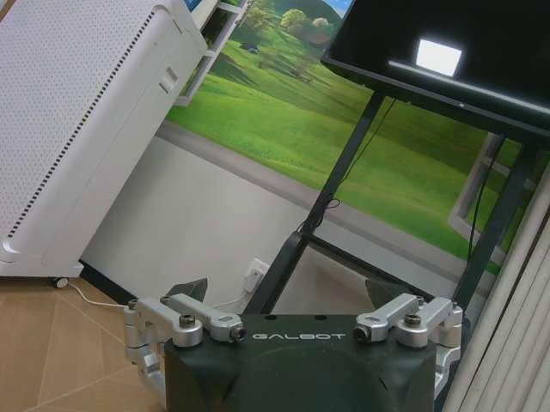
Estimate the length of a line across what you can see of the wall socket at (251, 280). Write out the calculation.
True span ≈ 12.4 cm
Edge pixels: (246, 291), (262, 262)
Span in the image = √((262 - 246)² + (291 - 262)²) = 33 px
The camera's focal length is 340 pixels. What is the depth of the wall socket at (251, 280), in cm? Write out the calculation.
Distance = focal length · true span / span in the image = 340 · 12.4 / 33 = 127.8 cm
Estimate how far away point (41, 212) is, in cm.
97.1
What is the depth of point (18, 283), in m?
1.082
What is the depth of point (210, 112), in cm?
146.7
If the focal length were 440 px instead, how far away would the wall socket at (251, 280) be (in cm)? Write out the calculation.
Distance = focal length · true span / span in the image = 440 · 12.4 / 33 = 165.3 cm
